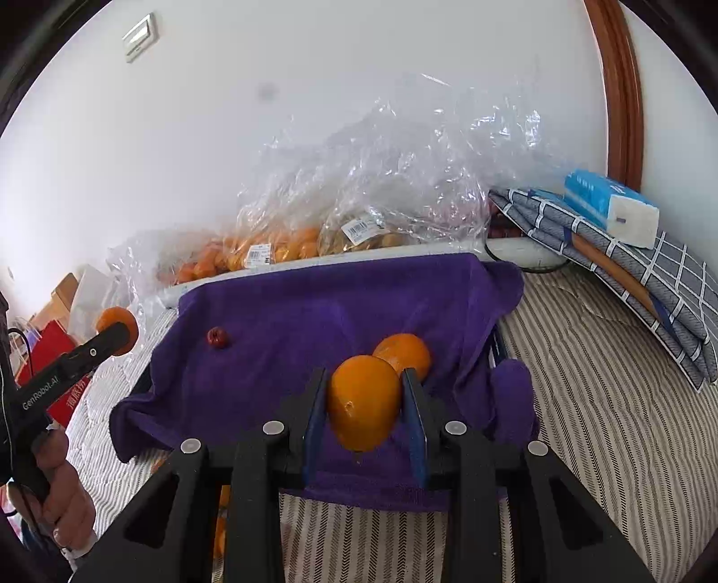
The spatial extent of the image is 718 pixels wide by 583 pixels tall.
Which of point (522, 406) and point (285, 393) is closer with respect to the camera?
point (522, 406)

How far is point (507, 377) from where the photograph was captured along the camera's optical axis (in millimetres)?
143

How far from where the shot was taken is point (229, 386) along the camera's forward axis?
22.1cm

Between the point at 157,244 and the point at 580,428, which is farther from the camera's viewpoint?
the point at 157,244

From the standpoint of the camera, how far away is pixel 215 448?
0.07 meters

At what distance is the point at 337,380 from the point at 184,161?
0.50m

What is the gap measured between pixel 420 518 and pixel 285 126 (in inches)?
18.48

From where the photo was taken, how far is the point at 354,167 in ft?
1.11

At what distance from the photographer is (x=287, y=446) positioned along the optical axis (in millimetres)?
74

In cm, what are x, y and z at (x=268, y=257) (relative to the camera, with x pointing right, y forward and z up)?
(-13.3, 36.5, 6.7)

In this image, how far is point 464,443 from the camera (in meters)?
0.07

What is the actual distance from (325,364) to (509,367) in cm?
13.9

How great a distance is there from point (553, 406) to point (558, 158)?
0.41 metres

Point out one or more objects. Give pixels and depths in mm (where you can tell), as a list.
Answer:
- blue tissue pack [606, 206]
- small dark red fruit [218, 337]: 255 mm
- checked folded cloth [628, 269]

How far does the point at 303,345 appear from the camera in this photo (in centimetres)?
24.3

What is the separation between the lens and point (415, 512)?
0.397 feet

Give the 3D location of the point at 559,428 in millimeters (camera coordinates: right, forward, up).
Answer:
(128, 134, -81)

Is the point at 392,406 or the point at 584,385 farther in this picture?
the point at 584,385
